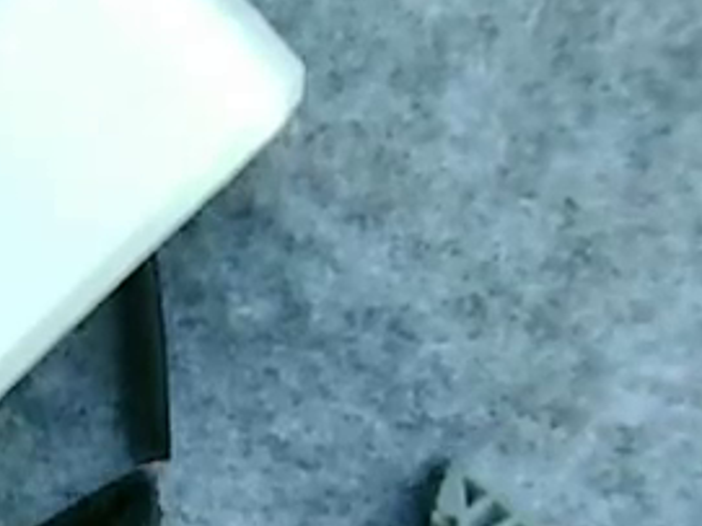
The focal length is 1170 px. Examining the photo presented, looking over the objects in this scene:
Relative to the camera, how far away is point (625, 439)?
11.7 centimetres

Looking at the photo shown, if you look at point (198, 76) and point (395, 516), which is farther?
point (395, 516)

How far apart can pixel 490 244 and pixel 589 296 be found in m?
0.011

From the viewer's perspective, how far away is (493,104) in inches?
4.27

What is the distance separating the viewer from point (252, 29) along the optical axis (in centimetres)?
7.5

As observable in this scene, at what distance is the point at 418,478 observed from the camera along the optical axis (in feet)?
0.382

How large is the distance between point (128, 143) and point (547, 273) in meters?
0.052

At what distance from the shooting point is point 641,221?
0.112 metres

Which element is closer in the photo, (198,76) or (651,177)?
(198,76)

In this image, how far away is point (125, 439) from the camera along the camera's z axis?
0.113 meters

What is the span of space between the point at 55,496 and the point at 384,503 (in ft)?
0.109

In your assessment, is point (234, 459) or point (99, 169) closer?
point (99, 169)

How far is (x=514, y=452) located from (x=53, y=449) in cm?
4.6

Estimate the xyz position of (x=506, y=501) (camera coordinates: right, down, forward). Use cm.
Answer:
(1.5, 2.3, 11.2)

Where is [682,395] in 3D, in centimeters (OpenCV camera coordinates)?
(3.2, 1.3, 11.7)

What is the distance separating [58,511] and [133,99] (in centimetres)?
5.7

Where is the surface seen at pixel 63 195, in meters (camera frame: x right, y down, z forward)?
(-0.018, -0.004, 0.074)

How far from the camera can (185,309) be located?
111mm

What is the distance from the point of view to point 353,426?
115mm

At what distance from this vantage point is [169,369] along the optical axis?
11.2cm

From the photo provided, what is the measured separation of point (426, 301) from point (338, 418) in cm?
1.4
